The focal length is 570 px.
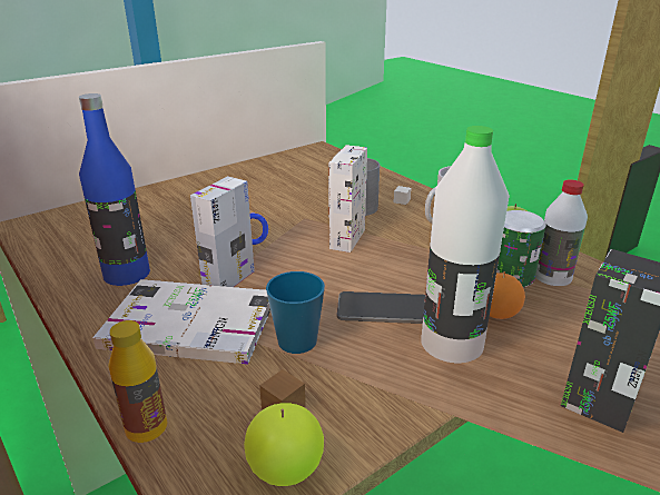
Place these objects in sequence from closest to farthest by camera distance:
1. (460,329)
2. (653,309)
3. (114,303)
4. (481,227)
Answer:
(653,309) → (481,227) → (460,329) → (114,303)

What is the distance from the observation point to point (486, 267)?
0.70 m

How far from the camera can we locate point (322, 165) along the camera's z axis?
1.41m

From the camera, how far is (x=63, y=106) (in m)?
1.13

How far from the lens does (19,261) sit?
1.00m

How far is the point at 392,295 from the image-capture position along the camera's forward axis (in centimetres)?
89.3

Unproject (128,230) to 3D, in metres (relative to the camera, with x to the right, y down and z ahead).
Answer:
(-0.317, -0.026, 0.898)

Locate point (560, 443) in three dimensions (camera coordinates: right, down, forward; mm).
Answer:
(263, 224, 646)

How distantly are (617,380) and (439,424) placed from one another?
20.6cm

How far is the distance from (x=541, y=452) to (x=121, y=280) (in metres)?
1.32

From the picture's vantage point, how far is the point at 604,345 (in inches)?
24.70

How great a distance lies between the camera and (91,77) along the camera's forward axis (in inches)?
44.74

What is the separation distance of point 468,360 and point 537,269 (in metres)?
0.27

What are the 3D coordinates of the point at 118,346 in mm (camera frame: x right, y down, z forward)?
(-220, 103, 594)

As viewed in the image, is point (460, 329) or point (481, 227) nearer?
point (481, 227)

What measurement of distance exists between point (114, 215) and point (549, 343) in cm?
67.2

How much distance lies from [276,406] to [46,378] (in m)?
0.96

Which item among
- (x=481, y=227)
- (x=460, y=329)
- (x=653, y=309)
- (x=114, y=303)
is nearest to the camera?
(x=653, y=309)

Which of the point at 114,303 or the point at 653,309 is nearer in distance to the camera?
the point at 653,309

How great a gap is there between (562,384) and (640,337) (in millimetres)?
156

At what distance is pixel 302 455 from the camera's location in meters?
0.56

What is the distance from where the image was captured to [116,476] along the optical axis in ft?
5.19

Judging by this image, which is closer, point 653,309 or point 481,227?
point 653,309
